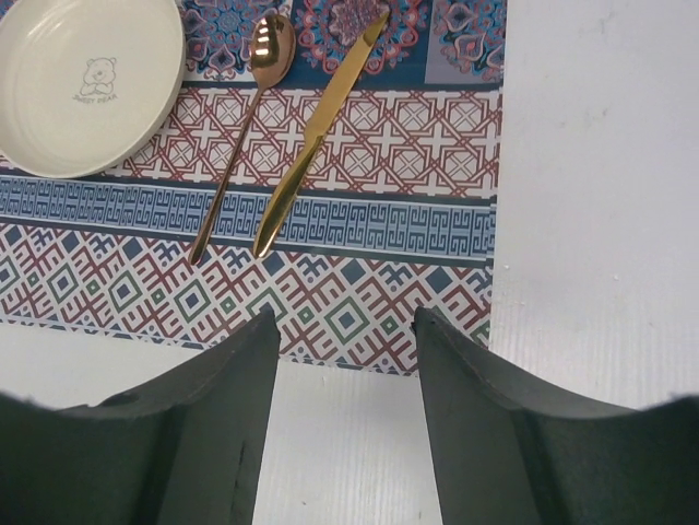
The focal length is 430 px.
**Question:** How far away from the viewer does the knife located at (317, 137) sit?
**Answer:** 13.2 in

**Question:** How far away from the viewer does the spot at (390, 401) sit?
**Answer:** 11.6 in

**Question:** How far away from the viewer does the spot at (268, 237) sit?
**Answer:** 13.0 in

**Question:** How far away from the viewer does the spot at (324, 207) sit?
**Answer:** 12.9 in

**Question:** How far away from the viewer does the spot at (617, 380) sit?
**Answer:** 10.7 in

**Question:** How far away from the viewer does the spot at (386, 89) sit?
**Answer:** 13.1 in

